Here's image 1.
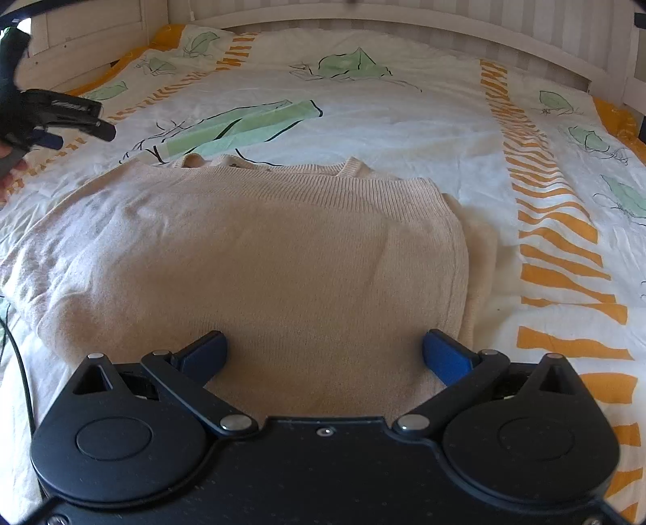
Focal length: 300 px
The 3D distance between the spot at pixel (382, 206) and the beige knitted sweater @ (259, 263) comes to 9 centimetres.
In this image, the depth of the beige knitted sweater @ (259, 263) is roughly 16 centimetres.
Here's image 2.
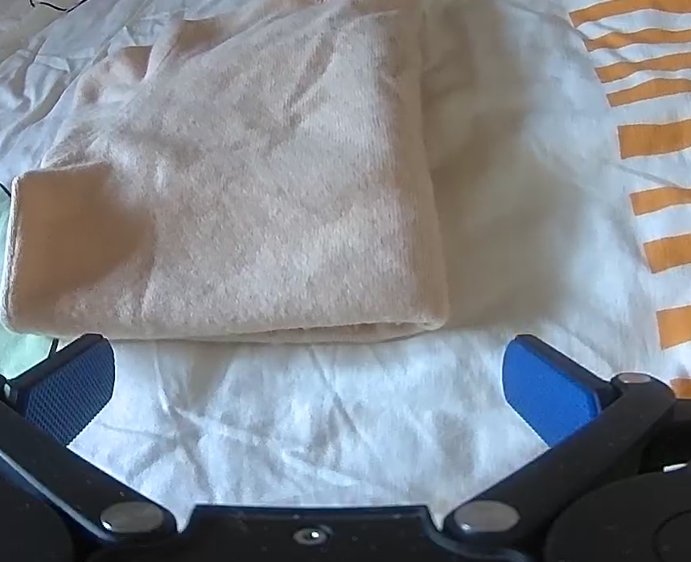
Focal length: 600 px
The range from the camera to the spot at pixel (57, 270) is 23 centimetres.
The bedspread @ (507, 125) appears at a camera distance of 27 centimetres.
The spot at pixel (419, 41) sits 29 centimetres from the camera.
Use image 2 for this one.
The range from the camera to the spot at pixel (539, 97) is 28 centimetres.
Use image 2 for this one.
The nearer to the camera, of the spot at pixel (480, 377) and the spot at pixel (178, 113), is the spot at pixel (480, 377).
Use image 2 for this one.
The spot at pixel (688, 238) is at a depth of 22 centimetres.
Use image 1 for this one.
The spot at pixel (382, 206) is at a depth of 20 centimetres.
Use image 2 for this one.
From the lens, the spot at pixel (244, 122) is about 27 centimetres away.
